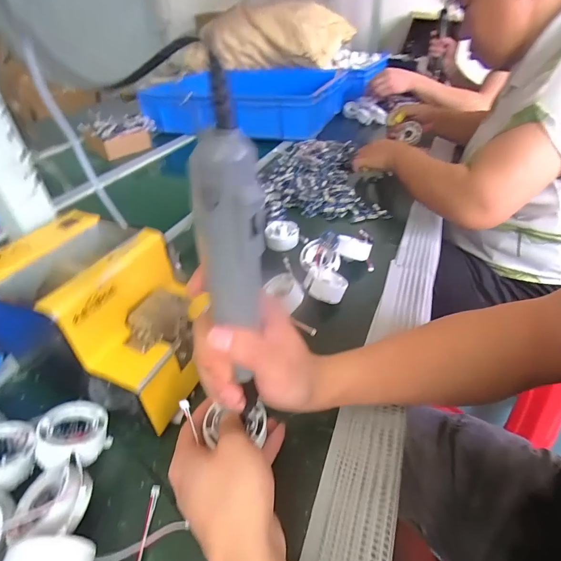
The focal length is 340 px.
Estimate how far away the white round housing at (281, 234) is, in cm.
57.3
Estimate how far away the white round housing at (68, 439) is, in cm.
30.5
